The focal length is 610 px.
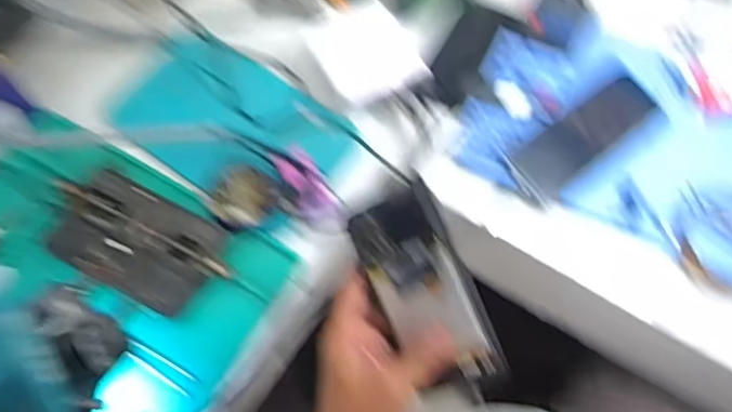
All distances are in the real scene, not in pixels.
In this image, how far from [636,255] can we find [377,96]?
0.276 meters

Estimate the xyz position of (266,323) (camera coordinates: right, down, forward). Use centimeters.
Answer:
(-8.4, 10.1, 51.7)

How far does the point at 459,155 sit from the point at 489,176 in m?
0.035

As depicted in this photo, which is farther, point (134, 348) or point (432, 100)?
point (432, 100)

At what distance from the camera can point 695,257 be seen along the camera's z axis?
1.742 ft

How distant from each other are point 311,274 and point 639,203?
300 millimetres

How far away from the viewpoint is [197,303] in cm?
51.7

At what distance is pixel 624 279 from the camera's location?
1.779ft

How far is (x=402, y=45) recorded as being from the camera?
0.599 meters

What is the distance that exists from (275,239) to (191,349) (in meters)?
0.115

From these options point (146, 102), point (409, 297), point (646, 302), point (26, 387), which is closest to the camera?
point (26, 387)

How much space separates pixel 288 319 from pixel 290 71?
244 millimetres

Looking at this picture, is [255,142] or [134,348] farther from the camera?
[255,142]

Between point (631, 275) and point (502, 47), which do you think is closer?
point (631, 275)

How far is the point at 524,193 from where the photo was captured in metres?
0.563

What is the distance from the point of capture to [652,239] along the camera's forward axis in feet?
1.788

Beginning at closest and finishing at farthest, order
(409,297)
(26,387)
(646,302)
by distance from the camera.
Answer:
(26,387)
(409,297)
(646,302)

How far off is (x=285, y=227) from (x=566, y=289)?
0.264m

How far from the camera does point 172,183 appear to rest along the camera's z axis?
0.556 m

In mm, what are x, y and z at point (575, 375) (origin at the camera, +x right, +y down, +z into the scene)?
(274, 222, 793)

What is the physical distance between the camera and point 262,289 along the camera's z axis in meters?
0.524

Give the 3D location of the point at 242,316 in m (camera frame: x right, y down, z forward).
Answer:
(-0.105, 0.094, 0.518)

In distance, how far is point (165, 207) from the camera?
533 millimetres
